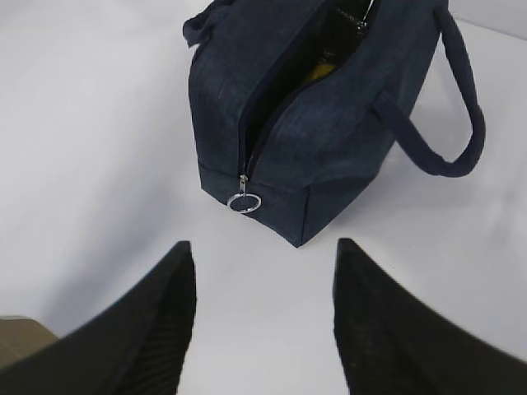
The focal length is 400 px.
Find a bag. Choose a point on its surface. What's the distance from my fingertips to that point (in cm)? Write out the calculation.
Where the fingertips would meet: at (261, 267), depth ~ 12.1 cm
Bag: at (346, 123), depth ~ 26.8 cm
Forward = object depth - fingertip depth = 26.8 - 12.1 = 14.7 cm
Right of the fingertips ~ 5.5 cm
Down from the fingertips ~ -6.5 cm
Straight-line distance = sqrt(forward**2 + right**2 + down**2) = sqrt(14.7**2 + 5.5**2 + (-6.5)**2) = 17.0 cm
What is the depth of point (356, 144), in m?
0.285
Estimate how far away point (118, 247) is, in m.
0.417
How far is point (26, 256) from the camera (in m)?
0.421
